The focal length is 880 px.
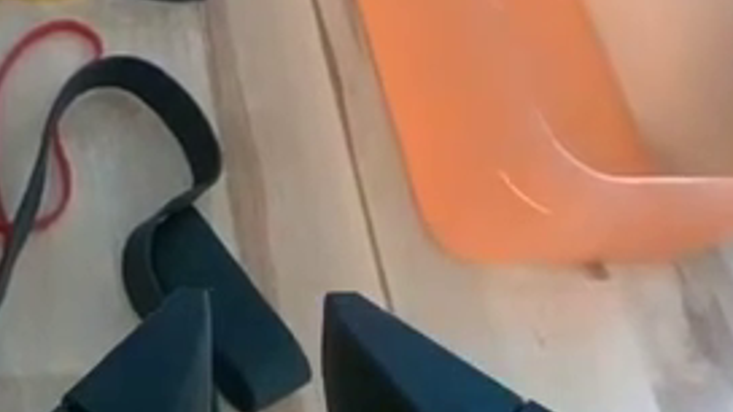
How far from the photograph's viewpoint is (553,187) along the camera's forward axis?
0.770ft

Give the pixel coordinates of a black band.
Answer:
(76,154)

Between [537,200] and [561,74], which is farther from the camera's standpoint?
[561,74]

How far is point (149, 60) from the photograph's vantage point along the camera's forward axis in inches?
9.79

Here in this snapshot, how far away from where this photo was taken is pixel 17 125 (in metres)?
0.233

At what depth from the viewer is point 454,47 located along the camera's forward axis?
0.862 feet

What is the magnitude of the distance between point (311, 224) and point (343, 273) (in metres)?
0.017

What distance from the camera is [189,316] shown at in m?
0.094

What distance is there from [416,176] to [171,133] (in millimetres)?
79

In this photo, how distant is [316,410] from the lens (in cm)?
23.6

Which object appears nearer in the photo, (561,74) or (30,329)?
(30,329)

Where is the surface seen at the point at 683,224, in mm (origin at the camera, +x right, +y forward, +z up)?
(90, 276, -5)

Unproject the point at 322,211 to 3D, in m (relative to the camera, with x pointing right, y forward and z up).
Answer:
(-0.014, 0.268, -0.002)

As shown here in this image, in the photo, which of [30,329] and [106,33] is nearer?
[30,329]

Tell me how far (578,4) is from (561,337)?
0.154 metres

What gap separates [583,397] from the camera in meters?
0.280

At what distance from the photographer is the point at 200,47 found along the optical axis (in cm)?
27.7

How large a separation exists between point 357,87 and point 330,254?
0.217 feet
